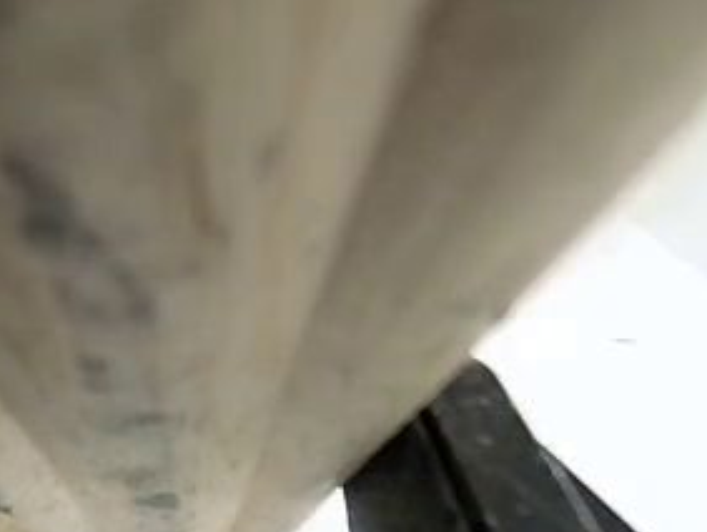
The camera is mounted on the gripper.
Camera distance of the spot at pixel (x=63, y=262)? 4.5 centimetres
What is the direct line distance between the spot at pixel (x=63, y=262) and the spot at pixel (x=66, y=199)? 0.6 centimetres
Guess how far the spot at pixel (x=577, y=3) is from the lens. 3.9 centimetres
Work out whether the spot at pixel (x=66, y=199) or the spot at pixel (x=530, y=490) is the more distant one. the spot at pixel (x=530, y=490)
